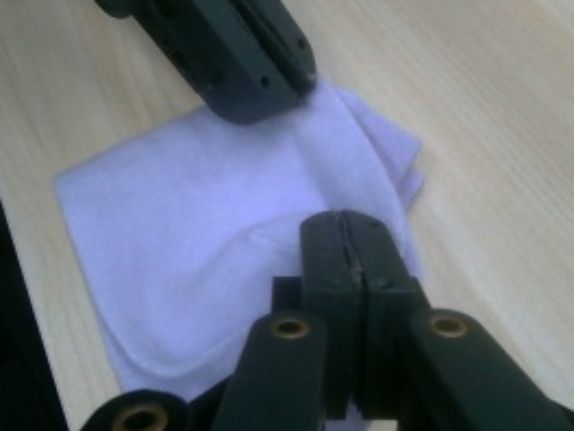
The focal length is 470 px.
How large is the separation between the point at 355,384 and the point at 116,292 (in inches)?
3.16

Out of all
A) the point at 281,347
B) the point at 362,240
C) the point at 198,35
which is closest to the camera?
the point at 281,347

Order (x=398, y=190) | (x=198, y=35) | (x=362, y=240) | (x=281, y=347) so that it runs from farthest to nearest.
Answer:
(x=398, y=190) → (x=198, y=35) → (x=362, y=240) → (x=281, y=347)

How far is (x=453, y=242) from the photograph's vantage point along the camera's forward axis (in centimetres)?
13.1

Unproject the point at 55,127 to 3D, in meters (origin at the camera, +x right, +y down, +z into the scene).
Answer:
(-0.077, -0.029, 0.158)

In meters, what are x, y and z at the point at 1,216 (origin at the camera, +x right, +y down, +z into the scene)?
(-0.168, 0.001, 0.279)

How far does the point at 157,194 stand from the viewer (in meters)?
0.137

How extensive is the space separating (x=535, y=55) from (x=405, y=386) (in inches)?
5.20

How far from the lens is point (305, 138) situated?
0.131 m

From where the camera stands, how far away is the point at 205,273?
0.355ft

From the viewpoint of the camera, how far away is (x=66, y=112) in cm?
16.0

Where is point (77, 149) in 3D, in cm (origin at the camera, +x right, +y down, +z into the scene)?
(-6.8, -2.1, 15.4)

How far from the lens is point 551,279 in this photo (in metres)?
0.124

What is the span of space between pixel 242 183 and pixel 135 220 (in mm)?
37

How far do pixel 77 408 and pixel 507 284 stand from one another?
0.383ft

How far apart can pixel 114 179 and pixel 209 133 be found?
0.107ft

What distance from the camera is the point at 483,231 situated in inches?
5.17

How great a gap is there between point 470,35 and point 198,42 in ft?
0.320

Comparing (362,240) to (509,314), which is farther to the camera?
(509,314)

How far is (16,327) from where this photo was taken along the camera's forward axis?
0.759 feet

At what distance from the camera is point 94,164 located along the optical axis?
0.150m

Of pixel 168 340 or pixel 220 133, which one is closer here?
pixel 168 340

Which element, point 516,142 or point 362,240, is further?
point 516,142
